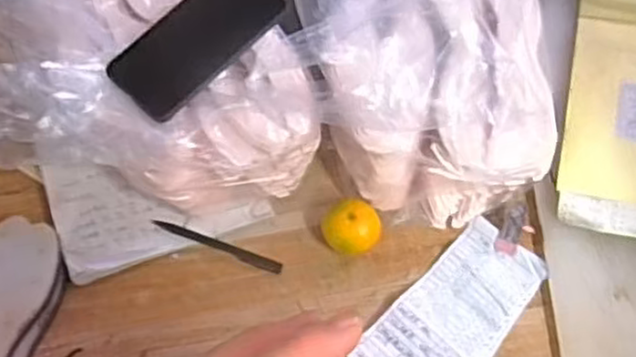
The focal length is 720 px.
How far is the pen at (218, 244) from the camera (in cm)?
73.1
